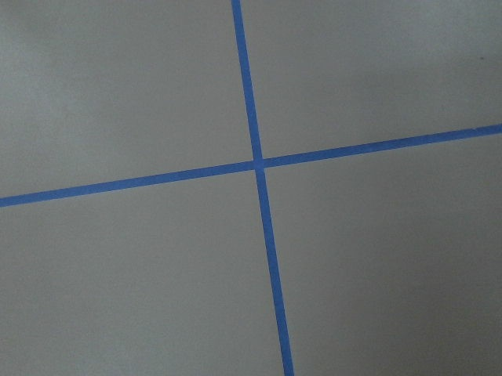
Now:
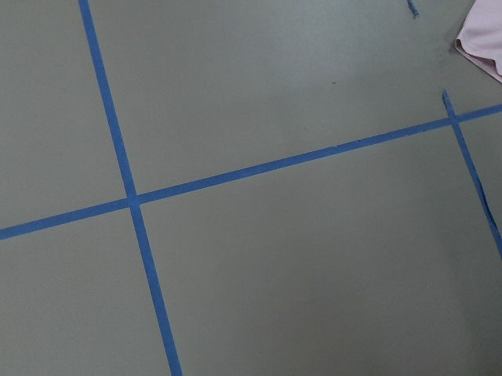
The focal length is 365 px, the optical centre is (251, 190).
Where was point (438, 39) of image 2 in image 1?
out of view
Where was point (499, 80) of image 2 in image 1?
out of view
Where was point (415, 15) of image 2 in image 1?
out of view
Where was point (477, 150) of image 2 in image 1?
out of view
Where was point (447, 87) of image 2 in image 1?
out of view
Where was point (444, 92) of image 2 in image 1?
out of view
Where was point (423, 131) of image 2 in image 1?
out of view
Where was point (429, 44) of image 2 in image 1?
out of view
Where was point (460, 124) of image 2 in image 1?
out of view
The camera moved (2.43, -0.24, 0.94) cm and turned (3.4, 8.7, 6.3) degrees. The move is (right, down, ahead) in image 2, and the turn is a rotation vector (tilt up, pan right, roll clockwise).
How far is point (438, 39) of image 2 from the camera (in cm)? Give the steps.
Same point in image 1: out of view, so can't triangulate
Estimated depth: about 48.2 cm
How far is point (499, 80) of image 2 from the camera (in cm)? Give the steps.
Same point in image 1: out of view, so can't triangulate
Estimated depth: about 48.9 cm
